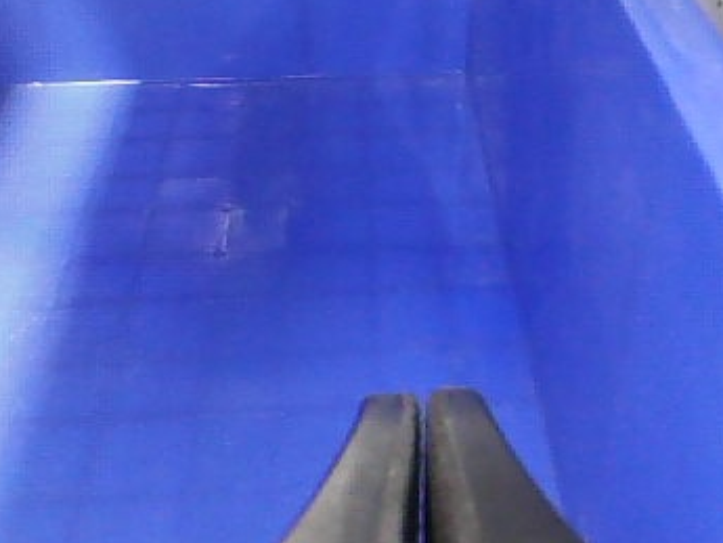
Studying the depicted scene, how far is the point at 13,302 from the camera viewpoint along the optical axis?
42.5 cm

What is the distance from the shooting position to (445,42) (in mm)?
550

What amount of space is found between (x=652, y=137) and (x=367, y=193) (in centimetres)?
25.5

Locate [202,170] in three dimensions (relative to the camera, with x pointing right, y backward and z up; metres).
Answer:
(-0.076, -0.497, 0.048)

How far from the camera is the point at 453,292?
1.373ft

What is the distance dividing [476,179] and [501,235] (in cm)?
4.5

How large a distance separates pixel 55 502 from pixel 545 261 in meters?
0.177

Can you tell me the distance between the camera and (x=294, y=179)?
19.20 inches

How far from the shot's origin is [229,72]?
0.560 metres

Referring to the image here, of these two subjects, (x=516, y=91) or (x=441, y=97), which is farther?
(x=441, y=97)

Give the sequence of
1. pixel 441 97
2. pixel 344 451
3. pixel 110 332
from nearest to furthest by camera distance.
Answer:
pixel 344 451 < pixel 110 332 < pixel 441 97

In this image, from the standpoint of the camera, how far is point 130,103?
547mm

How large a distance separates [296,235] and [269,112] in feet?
0.359

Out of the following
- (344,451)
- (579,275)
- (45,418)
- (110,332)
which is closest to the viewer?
(344,451)

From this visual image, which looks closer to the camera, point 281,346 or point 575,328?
point 575,328

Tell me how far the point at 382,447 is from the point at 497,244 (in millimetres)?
345

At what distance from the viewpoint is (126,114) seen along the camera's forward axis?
0.540 m

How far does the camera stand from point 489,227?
0.451m

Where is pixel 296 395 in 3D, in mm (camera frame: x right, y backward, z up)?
(-23, -378, -44)

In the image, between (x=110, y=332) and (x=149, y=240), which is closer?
(x=110, y=332)

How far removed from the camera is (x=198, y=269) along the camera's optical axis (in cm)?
43.7

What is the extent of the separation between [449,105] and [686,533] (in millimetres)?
346

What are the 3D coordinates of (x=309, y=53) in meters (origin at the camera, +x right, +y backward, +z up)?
(-0.028, -0.553, 0.117)
